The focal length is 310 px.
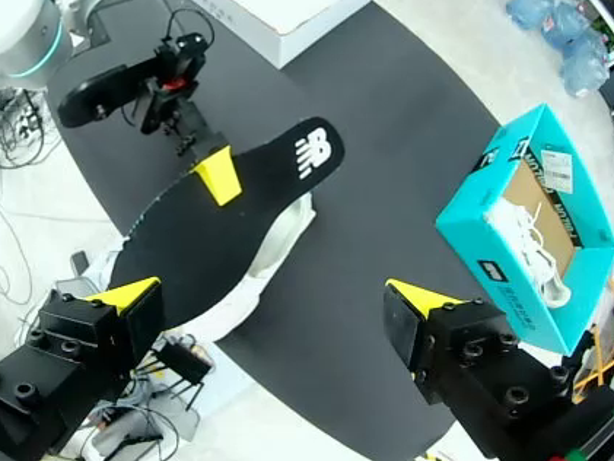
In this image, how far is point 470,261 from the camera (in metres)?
0.512

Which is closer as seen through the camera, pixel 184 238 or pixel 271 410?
pixel 184 238

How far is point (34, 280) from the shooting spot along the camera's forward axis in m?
1.095

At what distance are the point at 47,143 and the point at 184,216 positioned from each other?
62.45 inches

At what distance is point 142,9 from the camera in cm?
16.1

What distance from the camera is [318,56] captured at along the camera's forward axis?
519 mm

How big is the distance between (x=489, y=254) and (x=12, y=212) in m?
1.951

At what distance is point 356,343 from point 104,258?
104.3 cm

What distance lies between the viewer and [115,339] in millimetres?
67

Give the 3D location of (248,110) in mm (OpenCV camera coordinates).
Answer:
(-101, -209, 502)

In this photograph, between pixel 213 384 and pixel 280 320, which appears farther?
pixel 213 384

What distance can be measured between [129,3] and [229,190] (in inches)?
6.69

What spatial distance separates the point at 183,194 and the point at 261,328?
344mm

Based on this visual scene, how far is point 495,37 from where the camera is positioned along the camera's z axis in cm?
147.0

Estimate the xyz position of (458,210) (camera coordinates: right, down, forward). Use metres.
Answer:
(0.253, -0.024, 0.472)

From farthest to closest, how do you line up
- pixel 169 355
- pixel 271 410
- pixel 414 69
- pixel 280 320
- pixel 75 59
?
pixel 271 410, pixel 169 355, pixel 414 69, pixel 280 320, pixel 75 59

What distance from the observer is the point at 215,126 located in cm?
49.4

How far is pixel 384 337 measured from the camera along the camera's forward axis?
51.9 centimetres

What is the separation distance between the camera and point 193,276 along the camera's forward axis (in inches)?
8.30

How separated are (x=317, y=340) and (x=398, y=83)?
1.629ft

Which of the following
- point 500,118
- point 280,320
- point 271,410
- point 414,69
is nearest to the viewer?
point 280,320

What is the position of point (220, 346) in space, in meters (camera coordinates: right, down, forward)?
(-0.140, 0.202, 0.488)

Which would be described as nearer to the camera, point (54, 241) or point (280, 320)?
point (280, 320)
